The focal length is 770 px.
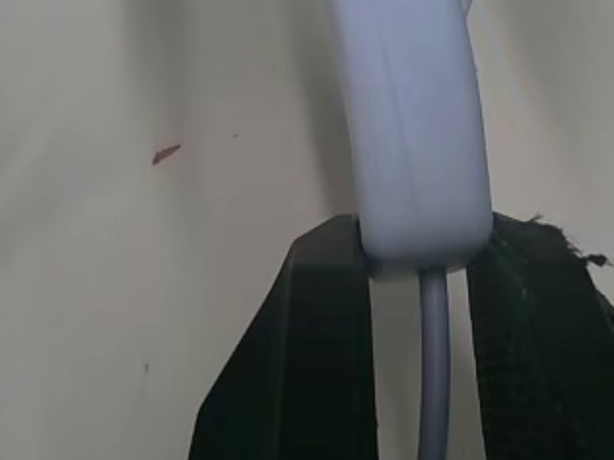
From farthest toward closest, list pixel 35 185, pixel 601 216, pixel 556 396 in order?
pixel 35 185 > pixel 601 216 > pixel 556 396

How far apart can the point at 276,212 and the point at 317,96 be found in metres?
0.028

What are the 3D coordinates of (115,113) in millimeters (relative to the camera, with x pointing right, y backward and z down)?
(-44, -177, -27)

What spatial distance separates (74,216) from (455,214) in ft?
0.377

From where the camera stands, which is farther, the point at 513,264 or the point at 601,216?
the point at 601,216

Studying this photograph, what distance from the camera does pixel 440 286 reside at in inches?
3.24

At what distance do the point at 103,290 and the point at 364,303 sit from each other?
0.098m

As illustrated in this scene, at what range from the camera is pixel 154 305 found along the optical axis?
157 millimetres

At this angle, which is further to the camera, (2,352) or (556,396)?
(2,352)

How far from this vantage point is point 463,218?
7.4 cm

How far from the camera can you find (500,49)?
0.158 meters

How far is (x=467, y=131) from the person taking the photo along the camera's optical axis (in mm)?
75

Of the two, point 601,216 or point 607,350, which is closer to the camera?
point 607,350

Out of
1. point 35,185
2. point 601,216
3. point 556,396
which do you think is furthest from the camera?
point 35,185

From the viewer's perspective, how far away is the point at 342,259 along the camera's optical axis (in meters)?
0.081

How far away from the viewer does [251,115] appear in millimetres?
168

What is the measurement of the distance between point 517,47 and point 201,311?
0.085 metres

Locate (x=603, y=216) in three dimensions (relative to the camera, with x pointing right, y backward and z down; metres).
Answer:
(0.055, -0.140, -0.003)

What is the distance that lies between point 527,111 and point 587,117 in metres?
0.012

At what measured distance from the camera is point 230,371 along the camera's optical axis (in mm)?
72

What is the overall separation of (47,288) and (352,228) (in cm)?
9.9

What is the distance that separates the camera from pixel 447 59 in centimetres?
7.6

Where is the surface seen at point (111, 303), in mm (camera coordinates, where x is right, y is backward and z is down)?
(-39, -159, 15)
